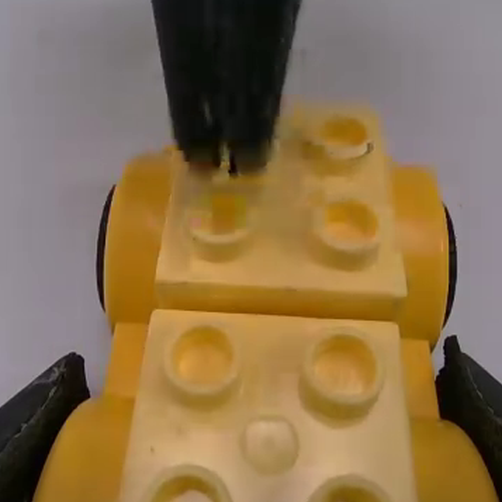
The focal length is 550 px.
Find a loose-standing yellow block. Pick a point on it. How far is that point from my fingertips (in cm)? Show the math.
Where the fingertips would meet: at (249, 388), depth ≈ 9.5 cm
Loose-standing yellow block: at (270, 419), depth ≈ 6.3 cm
Ahead = object depth - fingertip depth = 6.3 - 9.5 = -3.2 cm
Right of the fingertips ≈ 0.2 cm
Down from the fingertips ≈ -0.8 cm
Total distance = √(ahead² + right² + down²) = √((-3.2)² + 0.2² + (-0.8)²) = 3.3 cm
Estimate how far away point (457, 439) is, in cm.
6.6
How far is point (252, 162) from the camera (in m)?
0.075
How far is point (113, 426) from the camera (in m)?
0.070
